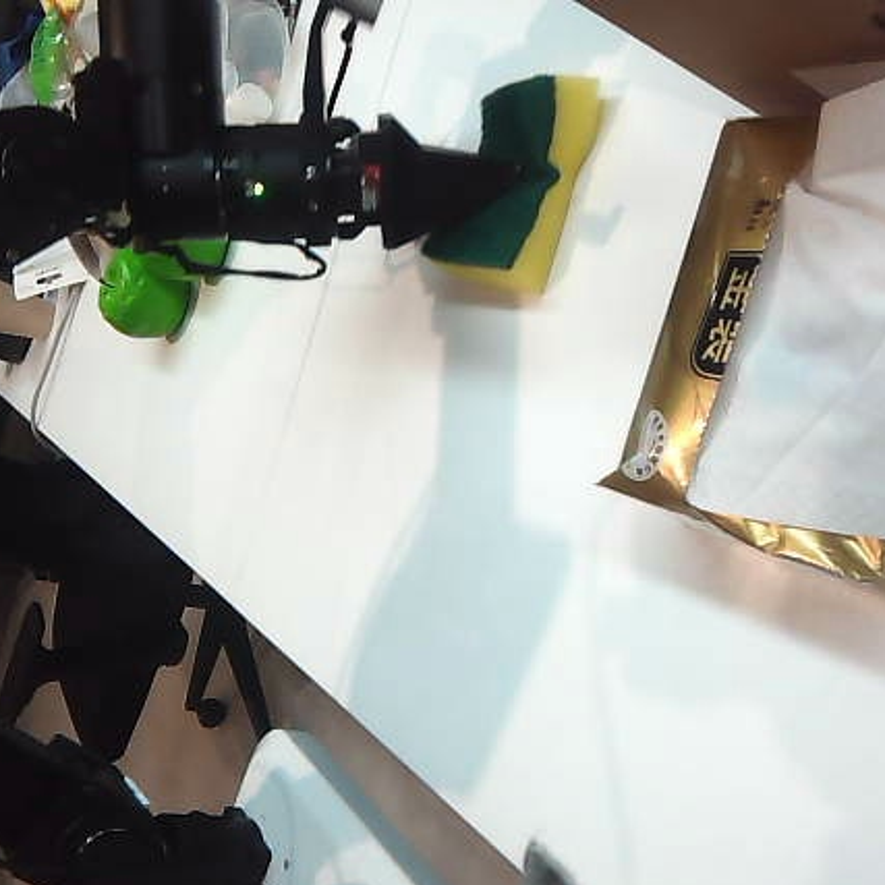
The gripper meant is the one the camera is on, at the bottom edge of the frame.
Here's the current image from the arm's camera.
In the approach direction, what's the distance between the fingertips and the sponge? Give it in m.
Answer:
Approximately 0.431 meters
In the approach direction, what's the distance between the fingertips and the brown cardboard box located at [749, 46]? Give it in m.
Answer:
Approximately 0.249 meters
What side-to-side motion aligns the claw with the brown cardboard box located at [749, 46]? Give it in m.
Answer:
Right: 0.124 meters
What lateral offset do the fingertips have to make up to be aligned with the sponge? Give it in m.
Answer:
Right: 0.097 meters
